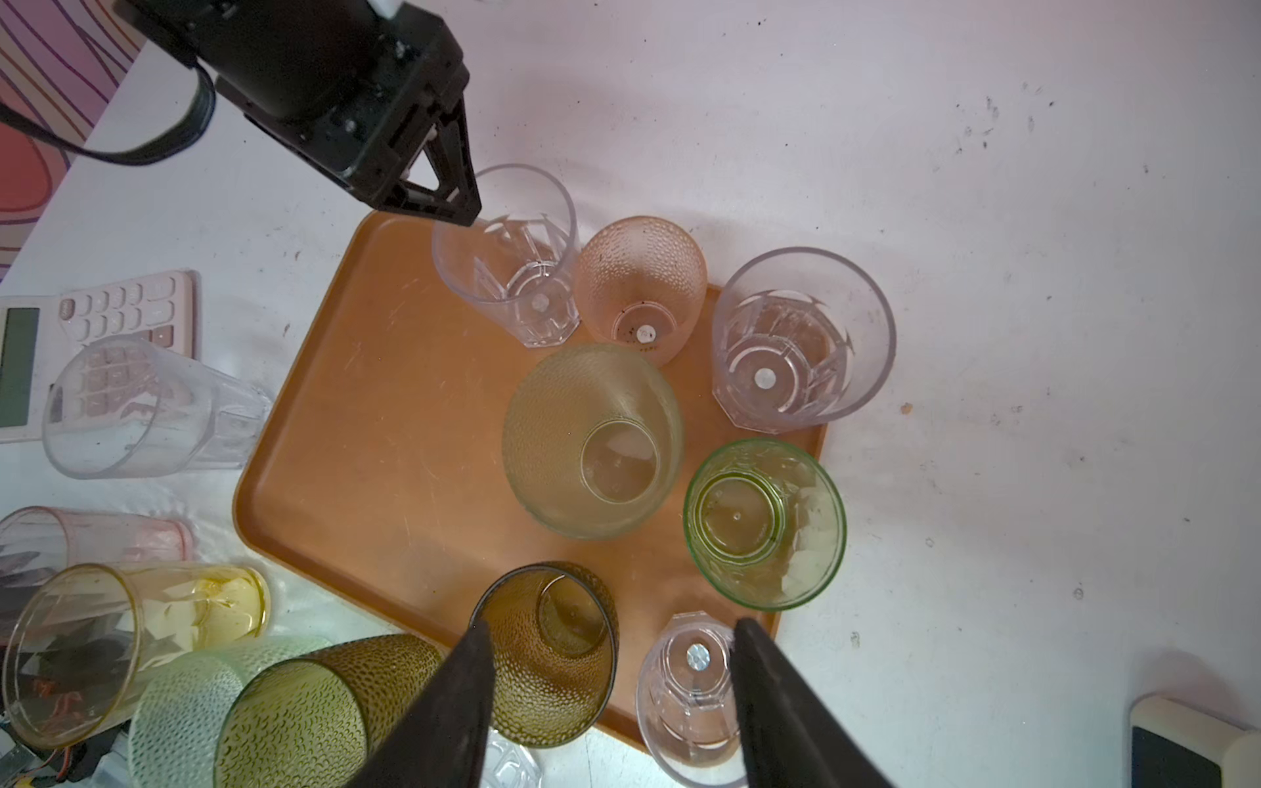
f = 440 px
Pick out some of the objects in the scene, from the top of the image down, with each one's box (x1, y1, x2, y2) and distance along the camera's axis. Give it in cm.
1. orange tray: [234, 213, 778, 749]; 32.2 cm
2. clear plastic cup: [712, 247, 896, 434]; 27.6 cm
3. clear plastic cup: [43, 336, 272, 479]; 27.1 cm
4. green glass cup: [684, 439, 846, 611]; 27.4 cm
5. brown glass cup: [470, 562, 618, 747]; 28.1 cm
6. clear plastic cup: [636, 612, 747, 788]; 25.4 cm
7. green glass cup: [214, 634, 443, 788]; 21.7 cm
8. clear plastic cup: [129, 636, 330, 788]; 23.0 cm

